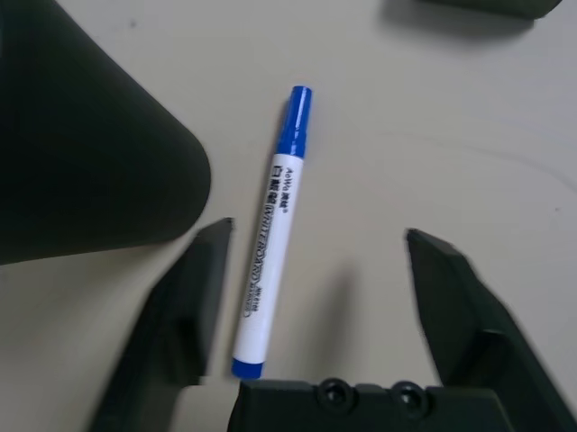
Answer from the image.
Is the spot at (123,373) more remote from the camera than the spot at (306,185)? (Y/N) N
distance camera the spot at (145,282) 17.8 cm
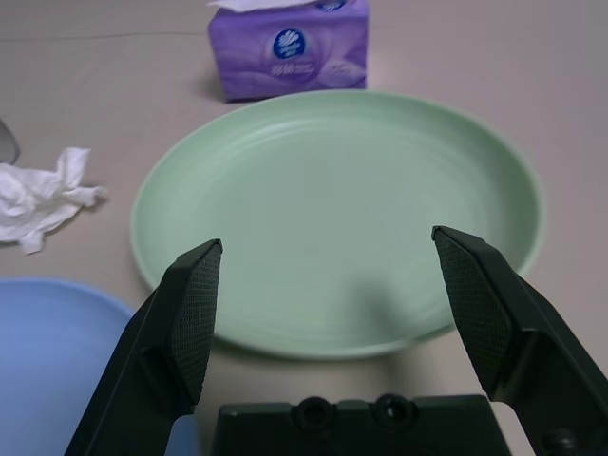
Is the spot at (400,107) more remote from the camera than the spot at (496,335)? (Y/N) Y
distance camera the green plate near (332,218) 21.1 cm
